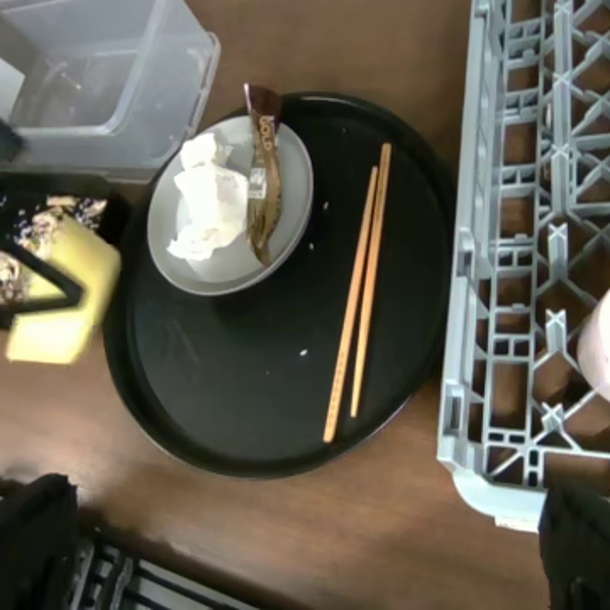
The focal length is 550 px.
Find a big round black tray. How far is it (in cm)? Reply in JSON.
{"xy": [243, 390], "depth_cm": 49.0}
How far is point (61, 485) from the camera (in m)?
0.090
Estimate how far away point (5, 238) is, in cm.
35.5
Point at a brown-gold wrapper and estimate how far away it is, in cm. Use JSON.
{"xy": [261, 161], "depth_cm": 51.7}
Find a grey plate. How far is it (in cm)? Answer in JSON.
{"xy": [297, 200], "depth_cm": 49.9}
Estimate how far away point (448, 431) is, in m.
0.321
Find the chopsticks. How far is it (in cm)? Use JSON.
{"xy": [354, 290], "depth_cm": 46.5}
